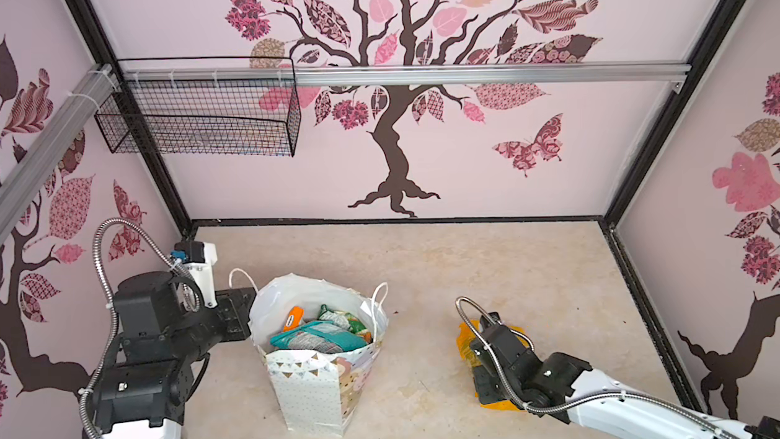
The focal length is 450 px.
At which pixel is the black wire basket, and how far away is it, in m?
(164, 117), 1.228 m
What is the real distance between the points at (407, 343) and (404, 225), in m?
0.37
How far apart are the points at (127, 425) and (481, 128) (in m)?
0.94
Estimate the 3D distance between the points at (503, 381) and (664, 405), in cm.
19.4
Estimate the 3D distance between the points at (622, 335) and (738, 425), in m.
0.59
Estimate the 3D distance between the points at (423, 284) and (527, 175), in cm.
41.4
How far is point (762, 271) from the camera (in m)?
0.80
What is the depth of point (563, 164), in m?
1.17
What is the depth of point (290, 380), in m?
0.73
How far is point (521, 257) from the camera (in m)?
1.17
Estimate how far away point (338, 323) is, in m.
0.89
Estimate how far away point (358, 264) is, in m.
1.14
